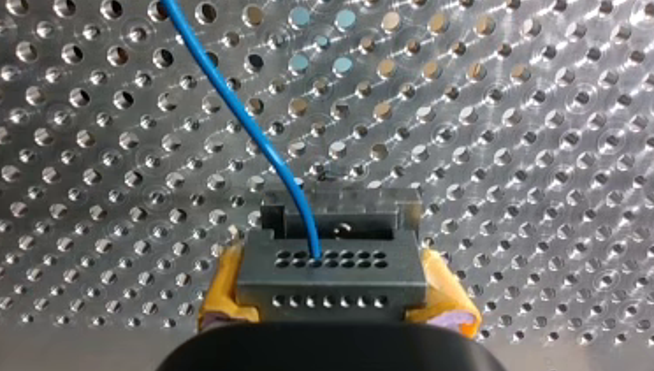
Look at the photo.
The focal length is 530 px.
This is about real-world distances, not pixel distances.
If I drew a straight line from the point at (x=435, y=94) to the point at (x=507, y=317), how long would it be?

14.4cm

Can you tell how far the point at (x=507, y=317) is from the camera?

30.7cm

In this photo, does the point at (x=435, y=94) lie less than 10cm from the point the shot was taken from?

No

